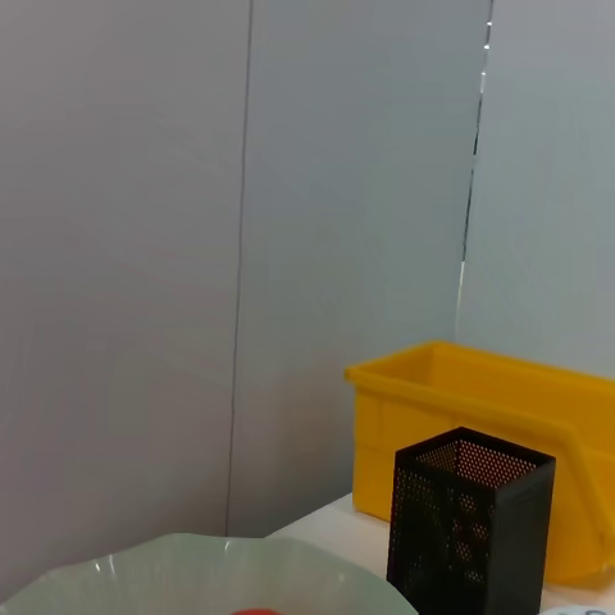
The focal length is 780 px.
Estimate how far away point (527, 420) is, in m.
0.51
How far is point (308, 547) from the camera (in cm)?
44.4
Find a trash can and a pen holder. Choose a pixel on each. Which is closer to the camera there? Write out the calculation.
Trash can: pixel (522, 424), depth ≈ 51.5 cm
Pen holder: pixel (470, 525), depth ≈ 43.0 cm
Comparison: 43.0 < 51.5
Closer to the camera: pen holder
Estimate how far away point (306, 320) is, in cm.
65.4
